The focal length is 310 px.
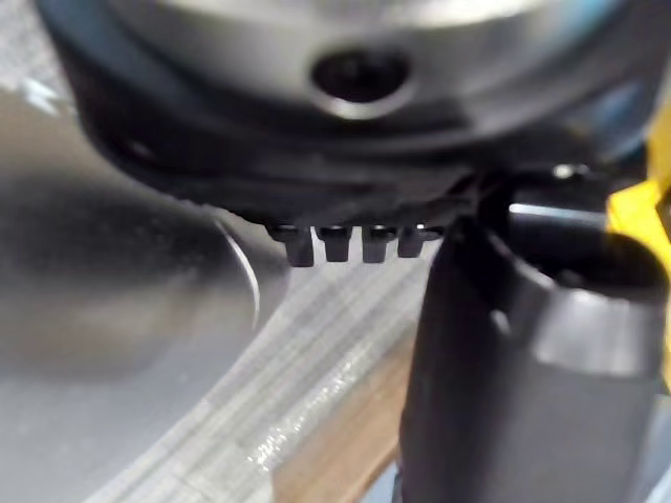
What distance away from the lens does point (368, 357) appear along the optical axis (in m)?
0.84

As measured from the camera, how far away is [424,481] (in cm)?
7.0

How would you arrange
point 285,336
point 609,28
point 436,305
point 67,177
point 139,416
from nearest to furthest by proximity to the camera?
point 609,28, point 436,305, point 67,177, point 139,416, point 285,336

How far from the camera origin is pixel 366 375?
830mm

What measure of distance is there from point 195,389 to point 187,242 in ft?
0.21

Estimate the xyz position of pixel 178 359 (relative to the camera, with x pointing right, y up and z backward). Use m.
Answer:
(-0.062, -0.033, -0.114)

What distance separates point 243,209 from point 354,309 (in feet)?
2.48

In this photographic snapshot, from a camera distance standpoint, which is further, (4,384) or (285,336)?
(285,336)

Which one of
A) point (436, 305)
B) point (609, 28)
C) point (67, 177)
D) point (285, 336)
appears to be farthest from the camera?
point (285, 336)

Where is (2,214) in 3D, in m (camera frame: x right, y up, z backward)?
(-0.078, 0.012, -0.069)

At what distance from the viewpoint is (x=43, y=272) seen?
74mm

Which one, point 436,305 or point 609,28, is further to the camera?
point 436,305

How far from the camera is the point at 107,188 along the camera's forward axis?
0.09 metres

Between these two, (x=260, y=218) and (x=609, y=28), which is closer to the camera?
(x=609, y=28)

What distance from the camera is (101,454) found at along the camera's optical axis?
0.10 metres

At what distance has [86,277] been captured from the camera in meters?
0.08

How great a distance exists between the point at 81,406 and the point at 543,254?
0.12 metres

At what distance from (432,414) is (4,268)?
0.10m

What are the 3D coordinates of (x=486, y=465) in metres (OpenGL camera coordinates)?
(0.023, -0.034, -0.054)

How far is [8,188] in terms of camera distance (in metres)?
0.07

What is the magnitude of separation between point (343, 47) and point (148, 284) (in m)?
0.09

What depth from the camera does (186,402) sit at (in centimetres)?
13.1
